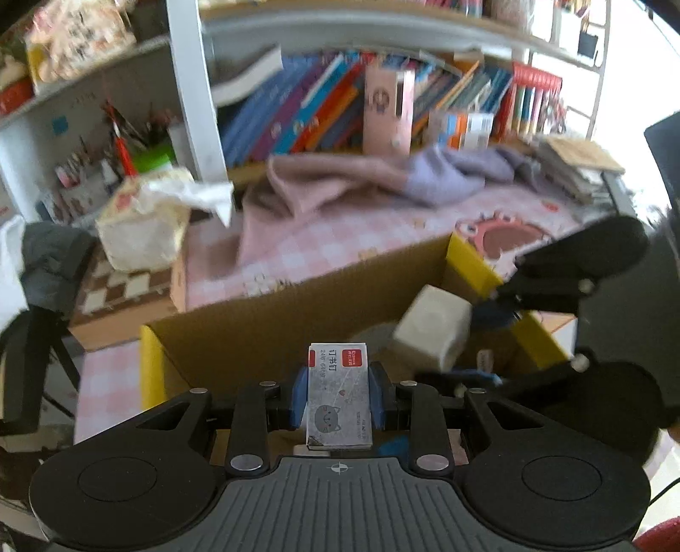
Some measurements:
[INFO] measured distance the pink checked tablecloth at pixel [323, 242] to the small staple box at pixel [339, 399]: 310 millimetres
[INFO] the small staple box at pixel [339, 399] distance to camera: 130 millimetres
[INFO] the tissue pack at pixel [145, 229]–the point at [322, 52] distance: 420 millimetres
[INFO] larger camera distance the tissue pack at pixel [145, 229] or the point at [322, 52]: the point at [322, 52]
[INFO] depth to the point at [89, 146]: 476 millimetres
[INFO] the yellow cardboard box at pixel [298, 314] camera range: 222 millimetres
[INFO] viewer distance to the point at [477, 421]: 75 millimetres
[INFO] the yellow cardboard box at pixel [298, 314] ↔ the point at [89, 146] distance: 676 millimetres
